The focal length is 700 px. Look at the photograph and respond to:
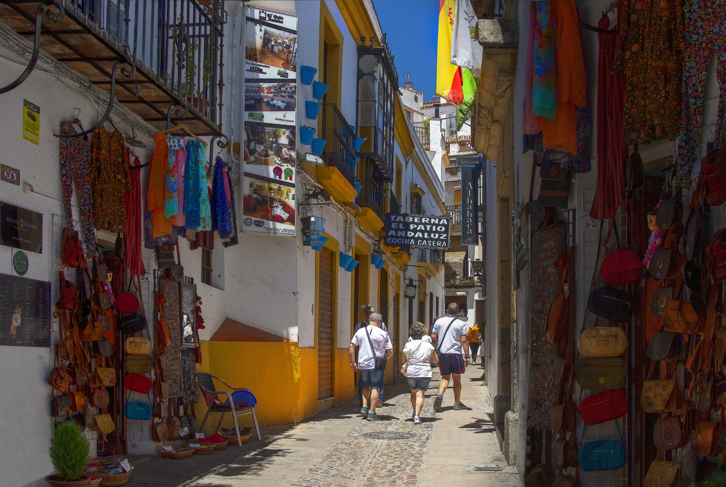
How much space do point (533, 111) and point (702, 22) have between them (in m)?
1.22

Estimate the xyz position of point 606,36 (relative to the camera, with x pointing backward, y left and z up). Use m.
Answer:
(-4.22, -1.46, 1.24)

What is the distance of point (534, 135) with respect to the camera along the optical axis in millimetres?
5594

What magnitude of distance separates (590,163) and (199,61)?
4.68 m

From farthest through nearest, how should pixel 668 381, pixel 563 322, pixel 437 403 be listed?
pixel 437 403
pixel 563 322
pixel 668 381

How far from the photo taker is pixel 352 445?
8.04m

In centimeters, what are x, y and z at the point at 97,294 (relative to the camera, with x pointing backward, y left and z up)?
(-602, 227, -43)

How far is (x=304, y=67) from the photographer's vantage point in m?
10.6

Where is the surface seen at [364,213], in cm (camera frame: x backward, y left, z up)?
(-1442, -2, 62)

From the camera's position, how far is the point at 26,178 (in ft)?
17.4

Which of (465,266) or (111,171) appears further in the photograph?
(465,266)

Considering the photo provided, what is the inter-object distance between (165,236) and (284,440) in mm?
2889

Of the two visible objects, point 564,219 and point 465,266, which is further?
point 465,266

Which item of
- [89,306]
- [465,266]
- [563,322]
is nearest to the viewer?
[563,322]

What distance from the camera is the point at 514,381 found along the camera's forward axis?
722 cm

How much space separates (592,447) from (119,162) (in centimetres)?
462

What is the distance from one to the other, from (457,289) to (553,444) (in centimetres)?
3144

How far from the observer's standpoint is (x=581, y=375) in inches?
168

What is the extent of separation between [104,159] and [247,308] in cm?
401

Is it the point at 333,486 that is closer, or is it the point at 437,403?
the point at 333,486

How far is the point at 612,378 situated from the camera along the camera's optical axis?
4.16m

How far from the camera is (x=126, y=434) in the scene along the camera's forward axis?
7.07 m

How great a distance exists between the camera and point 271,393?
9.52m
